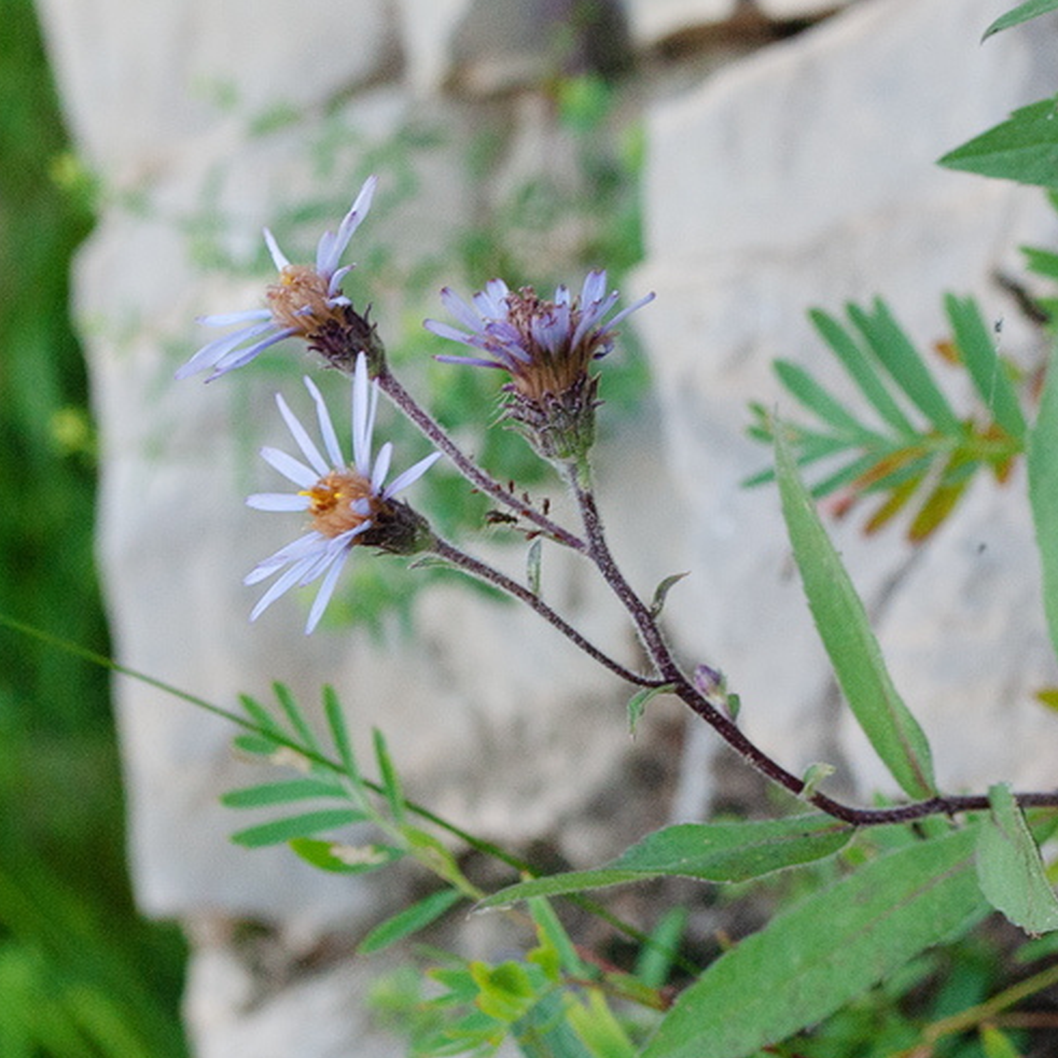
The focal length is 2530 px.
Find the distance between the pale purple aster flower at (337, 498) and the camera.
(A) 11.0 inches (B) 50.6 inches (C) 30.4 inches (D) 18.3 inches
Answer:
A
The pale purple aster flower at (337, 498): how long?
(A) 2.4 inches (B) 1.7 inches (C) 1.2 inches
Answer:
C
